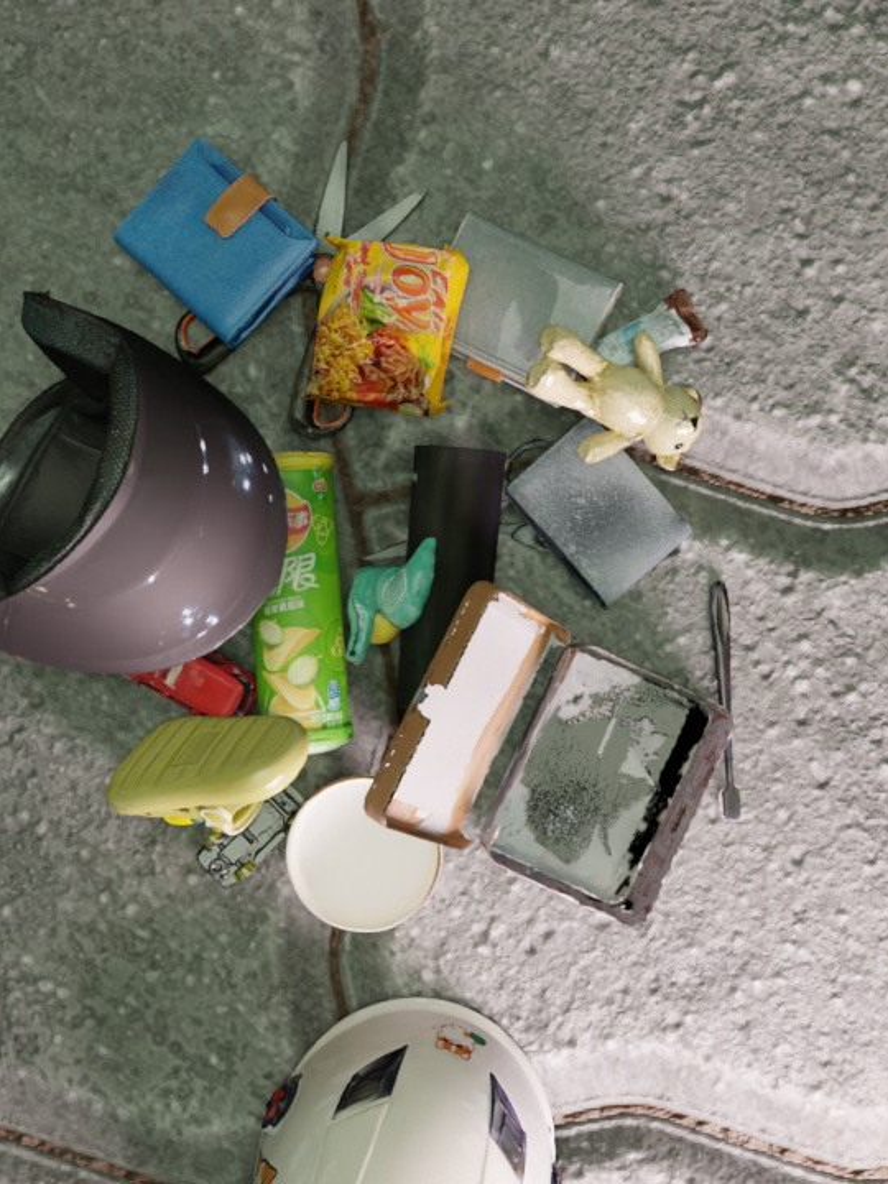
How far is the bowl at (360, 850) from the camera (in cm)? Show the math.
Opposite edges: (302, 805), (415, 913)
Actual span across the line of sight ≈ 11.6 cm
Span in the image = sqrt((415 - 302)^2 + (913 - 805)^2) = 156 px
Focal length ≈ 1510 px
Depth = focal length * actual span / span in the image = 1510 * 11.6 / 156 = 112.3 cm
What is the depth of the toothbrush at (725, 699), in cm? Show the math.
Opposite edges: (718, 578), (730, 820)
Actual span across the line of sight ≈ 18.3 cm
Span in the image = sqrt((730 - 718)^2 + (820 - 578)^2) = 242 px
Depth = focal length * actual span / span in the image = 1510 * 18.3 / 242 = 114.2 cm
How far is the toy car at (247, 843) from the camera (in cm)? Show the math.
Opposite edges: (199, 863), (304, 797)
Actual span across the line of sight ≈ 9.3 cm
Span in the image = sqrt((304 - 199)^2 + (863 - 797)^2) = 124 px
Depth = focal length * actual span / span in the image = 1510 * 9.3 / 124 = 113.3 cm
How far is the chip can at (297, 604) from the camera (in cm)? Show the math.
Opposite edges: (289, 452), (308, 752)
Actual span across the line of sight ≈ 22.3 cm
Span in the image = sqrt((308 - 289)^2 + (752 - 452)^2) = 301 px
Depth = focal length * actual span / span in the image = 1510 * 22.3 / 301 = 111.9 cm
